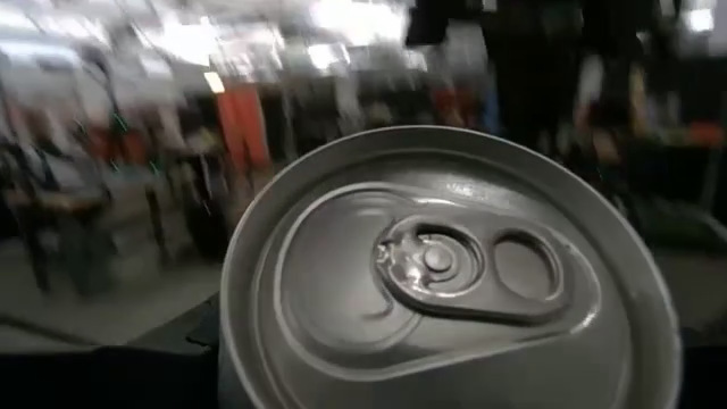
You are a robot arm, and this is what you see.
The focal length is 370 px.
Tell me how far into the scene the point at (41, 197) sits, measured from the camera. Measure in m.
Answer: It's roughly 2.918 meters from the lens.
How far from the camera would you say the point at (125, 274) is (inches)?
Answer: I'd estimate 136.6 inches.
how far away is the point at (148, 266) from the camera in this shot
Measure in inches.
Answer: 144.3 inches, roughly.
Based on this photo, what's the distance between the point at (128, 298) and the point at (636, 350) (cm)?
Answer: ~364.7 centimeters
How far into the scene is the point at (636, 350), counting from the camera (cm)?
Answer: Somewhere near 5.8 centimeters.
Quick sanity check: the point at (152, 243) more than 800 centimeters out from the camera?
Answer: no
